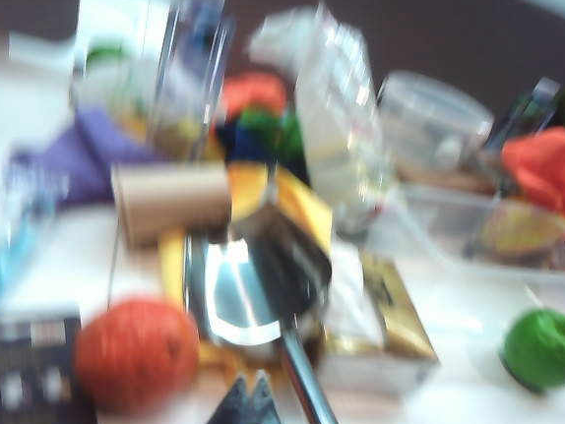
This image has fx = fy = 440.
### Need depth of the surface at (433, 71) from the camera. Answer in cm. Leave out the unit.
81.9

### Report the depth value at the surface at (122, 89). Answer in cm. Leave out the unit.
55.2

### Please estimate how far the surface at (433, 71) lies from the scoop located at (243, 286). Answer in cm. Leave out the unit.
63.4

### Estimate depth: the surface at (496, 158). Answer in cm. Leave out the unit.
64.1

### Check: the scoop located at (243, 286) nearer than 76 centimetres to camera? (yes/no)
yes

